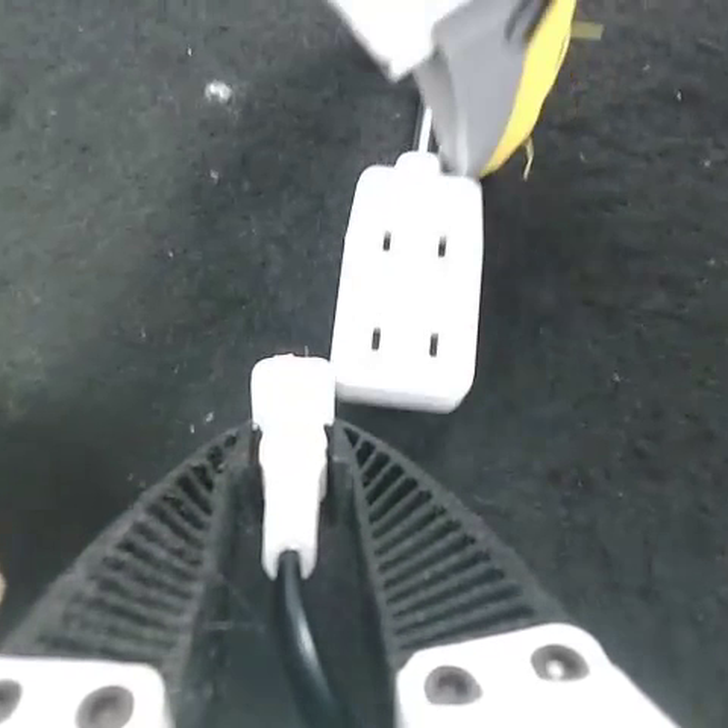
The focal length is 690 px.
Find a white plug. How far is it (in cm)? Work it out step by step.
Location: (293, 407)
Edge pixels: (292, 355), (292, 551)
Size in pixels = 551 - 355 = 196 px
True size ≈ 3.4 cm
Distance = focal length × true size / size in pixels = 690 × 3.4 / 196 = 12.0 cm
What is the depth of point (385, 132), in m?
0.171
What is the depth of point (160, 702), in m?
0.070
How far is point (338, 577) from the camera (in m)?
0.145
